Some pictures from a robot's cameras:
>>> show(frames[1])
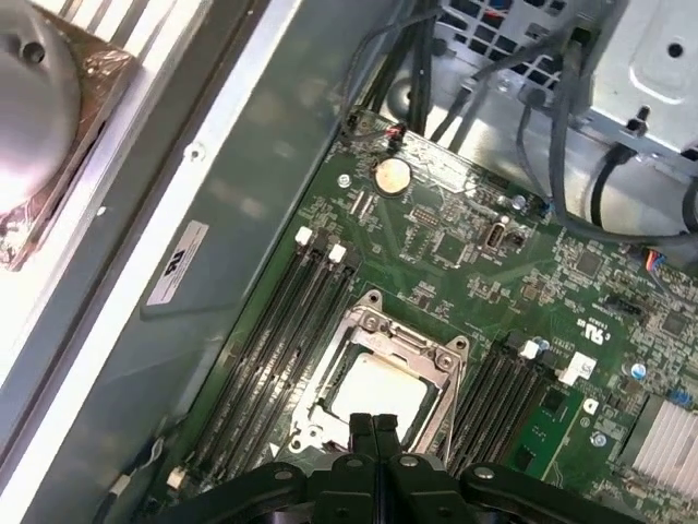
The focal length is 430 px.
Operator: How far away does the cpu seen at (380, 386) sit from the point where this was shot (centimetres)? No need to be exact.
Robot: Approximately 24 centimeters.
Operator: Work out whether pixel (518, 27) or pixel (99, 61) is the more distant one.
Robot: That's pixel (99, 61).
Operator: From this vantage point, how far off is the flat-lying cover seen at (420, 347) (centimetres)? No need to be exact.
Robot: Looks like 24 centimeters.
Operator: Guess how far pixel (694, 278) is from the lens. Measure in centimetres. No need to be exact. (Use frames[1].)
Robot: 24 centimeters from the camera.
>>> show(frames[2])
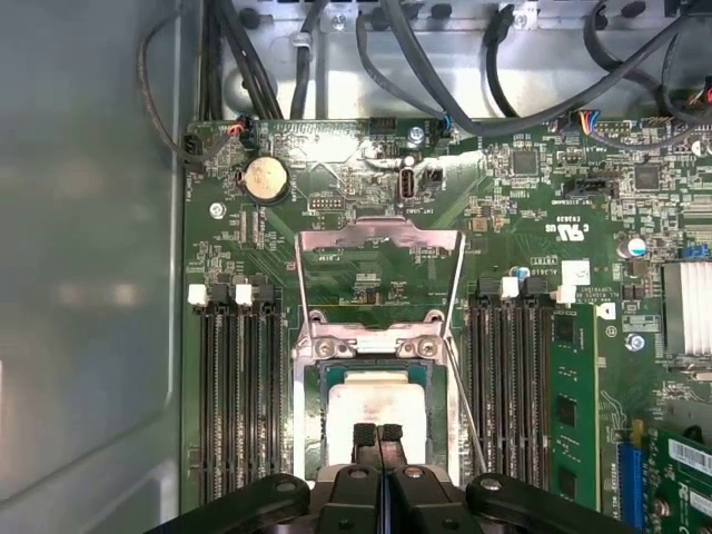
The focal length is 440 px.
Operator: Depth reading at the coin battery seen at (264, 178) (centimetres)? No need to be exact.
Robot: Roughly 20 centimeters from the viewpoint.
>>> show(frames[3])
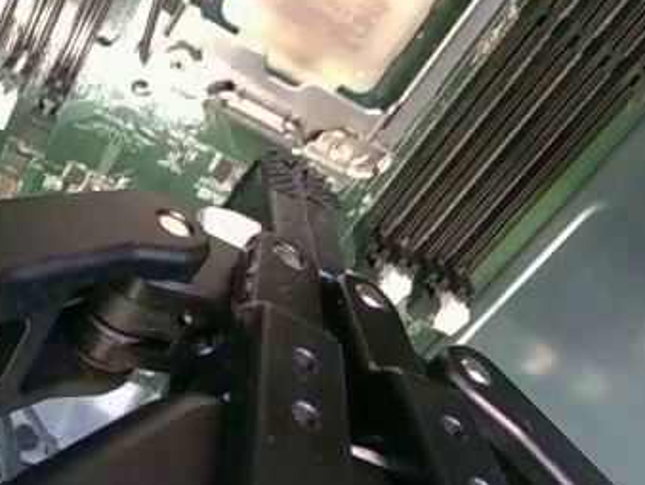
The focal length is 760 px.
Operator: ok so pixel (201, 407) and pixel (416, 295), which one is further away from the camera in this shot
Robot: The farther one is pixel (416, 295).
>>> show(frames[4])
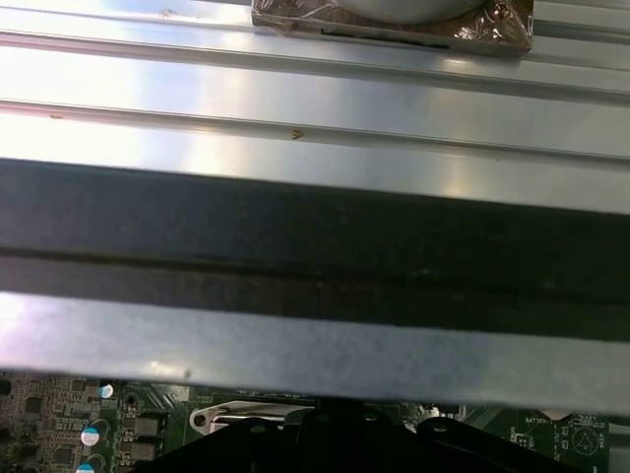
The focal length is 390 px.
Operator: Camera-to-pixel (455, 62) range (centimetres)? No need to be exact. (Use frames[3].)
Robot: Looks like 19 centimeters.
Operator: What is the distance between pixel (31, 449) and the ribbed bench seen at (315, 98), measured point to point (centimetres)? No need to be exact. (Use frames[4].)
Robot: Roughly 22 centimeters.
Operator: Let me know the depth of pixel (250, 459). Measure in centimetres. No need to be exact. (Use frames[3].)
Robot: About 7 centimeters from the camera.
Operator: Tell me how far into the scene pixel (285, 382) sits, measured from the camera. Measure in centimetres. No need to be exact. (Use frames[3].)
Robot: Pixel (285, 382) sits about 9 centimeters away.
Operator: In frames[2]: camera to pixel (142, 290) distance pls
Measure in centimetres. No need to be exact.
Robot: It's 18 centimeters away.
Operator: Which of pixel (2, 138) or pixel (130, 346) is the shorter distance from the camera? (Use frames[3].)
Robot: Looks like pixel (130, 346).
